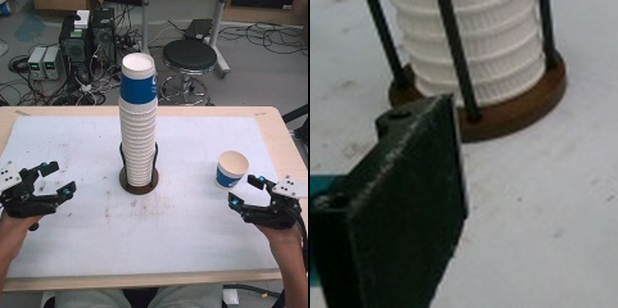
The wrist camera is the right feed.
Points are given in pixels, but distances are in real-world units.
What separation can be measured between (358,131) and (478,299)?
0.152 meters

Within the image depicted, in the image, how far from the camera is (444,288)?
0.248 meters

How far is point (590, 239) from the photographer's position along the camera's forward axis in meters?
0.249

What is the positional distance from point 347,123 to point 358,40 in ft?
0.363

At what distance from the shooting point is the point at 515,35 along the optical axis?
312mm

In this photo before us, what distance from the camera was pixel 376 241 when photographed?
0.080 m

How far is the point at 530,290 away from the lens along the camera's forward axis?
0.770 feet

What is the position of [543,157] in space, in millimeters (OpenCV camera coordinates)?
(42, 2, 300)

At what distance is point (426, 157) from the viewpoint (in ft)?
0.318

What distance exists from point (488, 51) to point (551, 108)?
0.051m

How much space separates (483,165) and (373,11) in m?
0.107

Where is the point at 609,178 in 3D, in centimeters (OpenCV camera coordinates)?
(7.2, 1.2, 27.6)

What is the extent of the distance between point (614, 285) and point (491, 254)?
0.058 m

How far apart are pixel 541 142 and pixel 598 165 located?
38 millimetres

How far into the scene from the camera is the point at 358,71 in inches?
16.31

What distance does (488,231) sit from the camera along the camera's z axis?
0.268 meters

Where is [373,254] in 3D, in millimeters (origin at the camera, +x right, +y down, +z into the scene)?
(-11, 13, 79)

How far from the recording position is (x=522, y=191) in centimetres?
28.3
